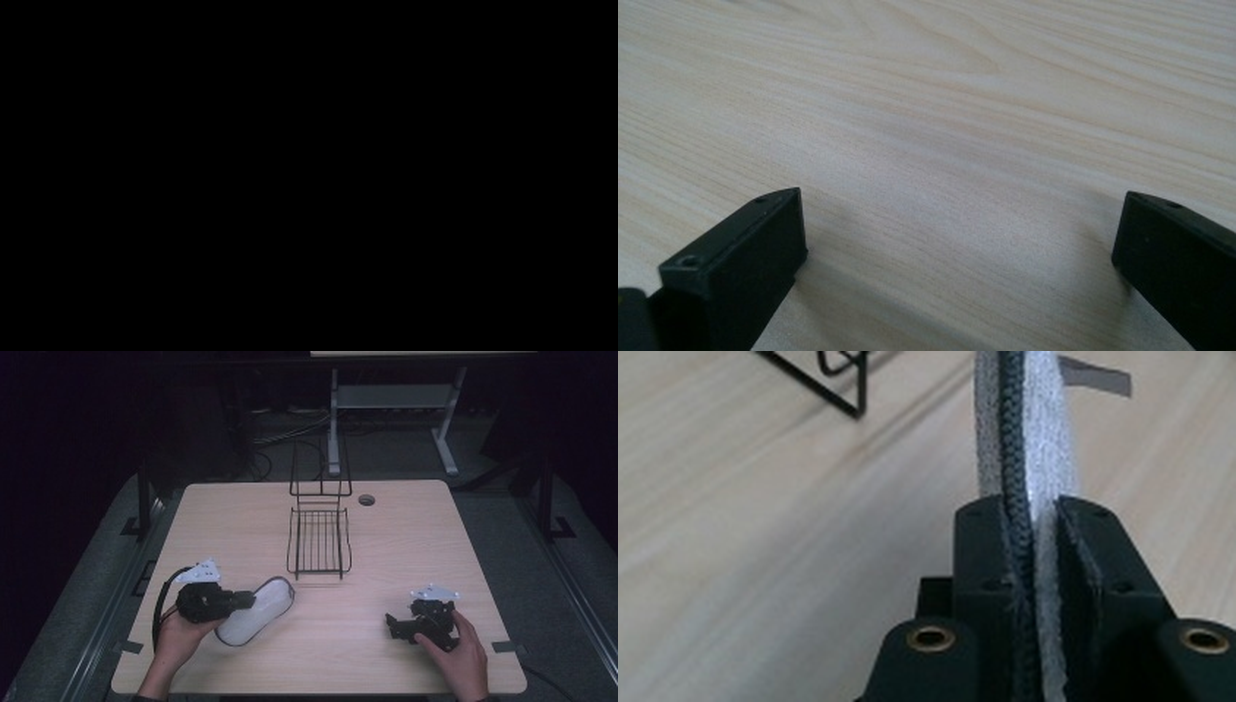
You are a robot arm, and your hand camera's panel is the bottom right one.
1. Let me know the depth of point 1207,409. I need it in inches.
11 in
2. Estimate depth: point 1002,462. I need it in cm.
12 cm
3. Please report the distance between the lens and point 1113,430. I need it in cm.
27 cm
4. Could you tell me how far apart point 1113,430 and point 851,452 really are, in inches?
5 in
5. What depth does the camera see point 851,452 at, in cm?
24 cm
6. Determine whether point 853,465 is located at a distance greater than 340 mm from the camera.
Nope
